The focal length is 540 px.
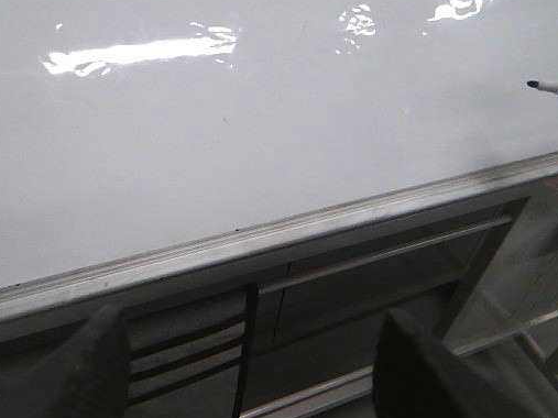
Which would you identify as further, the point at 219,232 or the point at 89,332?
the point at 219,232

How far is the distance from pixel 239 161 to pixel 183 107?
0.05 meters

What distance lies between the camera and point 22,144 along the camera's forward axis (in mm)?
295

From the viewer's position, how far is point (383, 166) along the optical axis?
401mm

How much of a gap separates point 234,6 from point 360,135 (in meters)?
0.12

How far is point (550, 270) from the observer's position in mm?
758

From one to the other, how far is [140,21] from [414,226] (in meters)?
0.28

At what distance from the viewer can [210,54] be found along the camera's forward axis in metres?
0.33

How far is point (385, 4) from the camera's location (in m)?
0.37

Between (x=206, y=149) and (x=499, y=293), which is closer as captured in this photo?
(x=206, y=149)

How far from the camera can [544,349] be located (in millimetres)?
1257

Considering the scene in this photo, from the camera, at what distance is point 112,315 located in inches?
4.05

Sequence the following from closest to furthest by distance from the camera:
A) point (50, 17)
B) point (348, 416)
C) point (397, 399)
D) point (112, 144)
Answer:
point (397, 399) → point (50, 17) → point (112, 144) → point (348, 416)

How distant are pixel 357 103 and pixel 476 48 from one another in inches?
4.20

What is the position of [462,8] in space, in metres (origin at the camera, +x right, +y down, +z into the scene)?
(0.132, -0.145, 0.396)

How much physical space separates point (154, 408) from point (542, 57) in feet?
1.52

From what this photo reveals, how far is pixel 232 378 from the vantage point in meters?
0.56

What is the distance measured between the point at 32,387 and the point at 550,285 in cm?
84.7

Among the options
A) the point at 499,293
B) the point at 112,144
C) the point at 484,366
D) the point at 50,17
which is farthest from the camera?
the point at 484,366

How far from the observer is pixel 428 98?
404mm

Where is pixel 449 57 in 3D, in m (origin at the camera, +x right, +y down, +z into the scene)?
(0.125, -0.111, 0.402)

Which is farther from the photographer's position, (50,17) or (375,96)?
(375,96)

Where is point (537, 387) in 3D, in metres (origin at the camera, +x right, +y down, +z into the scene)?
(0.583, 0.403, 1.276)
